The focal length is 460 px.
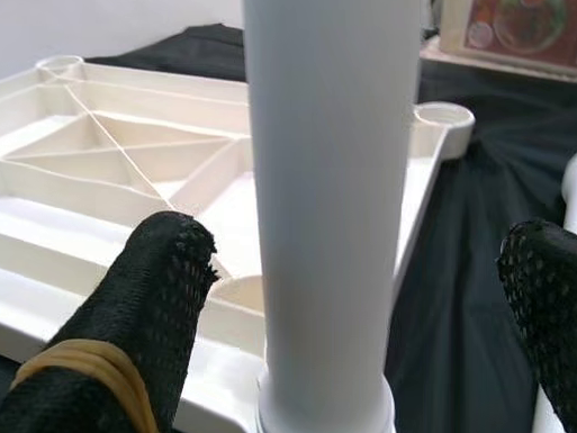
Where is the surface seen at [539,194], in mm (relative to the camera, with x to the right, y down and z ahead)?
(201, -18, 349)

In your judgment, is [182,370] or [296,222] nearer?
[182,370]

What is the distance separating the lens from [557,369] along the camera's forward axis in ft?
0.244

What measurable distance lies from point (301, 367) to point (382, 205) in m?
0.055

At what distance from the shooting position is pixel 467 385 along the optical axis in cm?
22.8

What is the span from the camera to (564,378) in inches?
2.86

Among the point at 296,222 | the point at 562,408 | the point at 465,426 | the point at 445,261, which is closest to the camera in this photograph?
the point at 562,408

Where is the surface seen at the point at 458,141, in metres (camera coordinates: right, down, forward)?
(0.153, -0.067, 0.396)

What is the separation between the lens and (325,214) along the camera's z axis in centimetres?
10.6

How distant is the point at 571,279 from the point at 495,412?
0.571 feet

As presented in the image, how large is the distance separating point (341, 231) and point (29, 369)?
69 mm

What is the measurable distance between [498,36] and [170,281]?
64.6cm

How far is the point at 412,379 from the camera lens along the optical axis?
9.17 inches

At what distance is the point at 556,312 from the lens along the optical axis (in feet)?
0.249

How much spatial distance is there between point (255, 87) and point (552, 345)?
0.076 metres

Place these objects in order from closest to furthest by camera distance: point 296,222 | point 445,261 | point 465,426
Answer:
1. point 296,222
2. point 465,426
3. point 445,261

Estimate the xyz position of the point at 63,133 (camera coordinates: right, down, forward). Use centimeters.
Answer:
(-20.0, -7.4, 41.5)

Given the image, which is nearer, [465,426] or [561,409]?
[561,409]

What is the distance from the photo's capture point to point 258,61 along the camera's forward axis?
9.5cm

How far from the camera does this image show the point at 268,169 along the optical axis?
4.18 inches

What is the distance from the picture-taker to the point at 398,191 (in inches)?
4.38

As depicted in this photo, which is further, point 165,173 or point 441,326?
point 165,173
